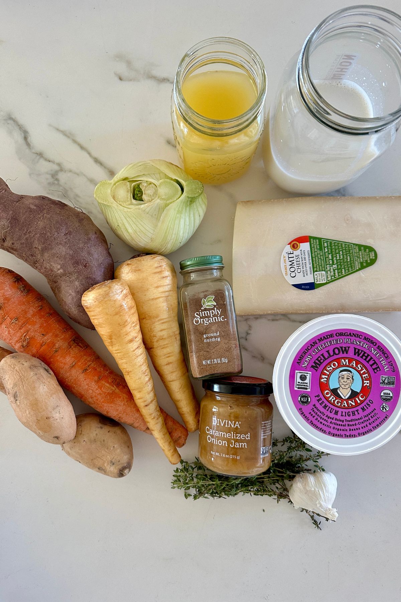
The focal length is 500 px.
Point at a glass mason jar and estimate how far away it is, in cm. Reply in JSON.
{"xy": [213, 135], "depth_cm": 39.4}
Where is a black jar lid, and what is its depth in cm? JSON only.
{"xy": [239, 385], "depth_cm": 41.3}
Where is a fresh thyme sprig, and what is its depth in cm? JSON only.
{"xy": [258, 484], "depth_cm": 45.6}
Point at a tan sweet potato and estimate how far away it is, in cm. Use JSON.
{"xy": [101, 445], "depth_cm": 45.2}
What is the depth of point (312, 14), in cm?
48.8
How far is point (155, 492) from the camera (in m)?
0.485
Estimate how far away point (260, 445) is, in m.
0.422
